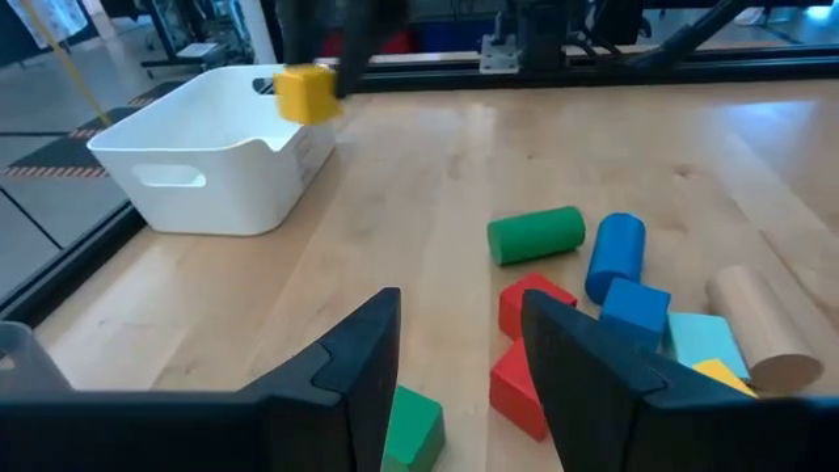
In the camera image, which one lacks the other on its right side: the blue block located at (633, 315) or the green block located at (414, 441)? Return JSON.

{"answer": "the blue block"}

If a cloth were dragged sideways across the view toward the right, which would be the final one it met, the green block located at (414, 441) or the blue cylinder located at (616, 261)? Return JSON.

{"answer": "the blue cylinder"}

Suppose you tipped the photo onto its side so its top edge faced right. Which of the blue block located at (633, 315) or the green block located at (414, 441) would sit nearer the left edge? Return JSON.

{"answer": "the green block"}

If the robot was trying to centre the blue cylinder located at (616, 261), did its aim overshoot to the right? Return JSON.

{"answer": "no"}

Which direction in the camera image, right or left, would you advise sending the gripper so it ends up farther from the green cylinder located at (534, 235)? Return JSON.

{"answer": "left"}

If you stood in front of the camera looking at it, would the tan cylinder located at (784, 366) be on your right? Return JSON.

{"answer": "no"}

